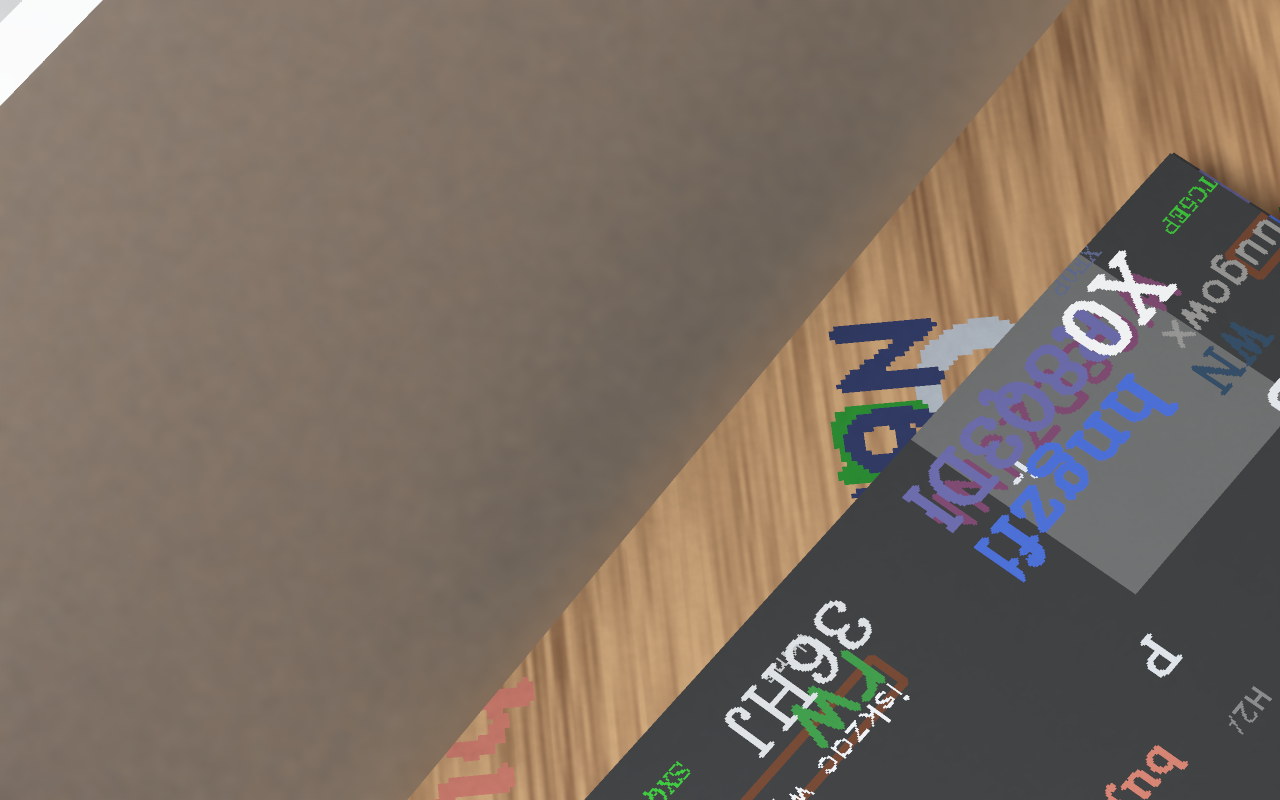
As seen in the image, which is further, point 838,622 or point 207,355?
point 838,622

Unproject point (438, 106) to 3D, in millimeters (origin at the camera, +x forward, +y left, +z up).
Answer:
(479, 23, 33)

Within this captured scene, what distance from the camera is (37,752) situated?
48.0cm

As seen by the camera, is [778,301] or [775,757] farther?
[778,301]

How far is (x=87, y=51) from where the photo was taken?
402 mm

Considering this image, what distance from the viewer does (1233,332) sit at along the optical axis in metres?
0.616

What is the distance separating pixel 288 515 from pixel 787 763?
0.105m

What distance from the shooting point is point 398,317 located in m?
0.502

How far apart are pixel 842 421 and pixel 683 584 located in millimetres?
36

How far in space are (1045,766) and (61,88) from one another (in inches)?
8.87

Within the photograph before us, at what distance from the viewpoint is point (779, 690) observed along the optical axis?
588mm

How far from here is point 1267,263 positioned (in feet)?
2.039

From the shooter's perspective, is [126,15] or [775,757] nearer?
[126,15]

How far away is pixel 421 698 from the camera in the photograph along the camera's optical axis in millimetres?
581

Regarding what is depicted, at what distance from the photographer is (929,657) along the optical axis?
0.590 meters

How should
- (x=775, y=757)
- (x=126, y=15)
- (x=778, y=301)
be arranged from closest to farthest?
(x=126, y=15) → (x=775, y=757) → (x=778, y=301)

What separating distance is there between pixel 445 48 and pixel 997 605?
0.514 feet

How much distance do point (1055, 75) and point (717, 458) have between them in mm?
86

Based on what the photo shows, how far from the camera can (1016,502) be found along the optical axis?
0.602m

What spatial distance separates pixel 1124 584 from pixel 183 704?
0.493 feet

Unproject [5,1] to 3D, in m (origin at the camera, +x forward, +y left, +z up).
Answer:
(0.666, 0.100, 0.063)

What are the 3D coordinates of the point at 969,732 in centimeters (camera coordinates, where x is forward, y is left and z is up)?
(58.4, -4.5, -4.6)

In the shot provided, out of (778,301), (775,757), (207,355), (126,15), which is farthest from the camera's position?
(778,301)
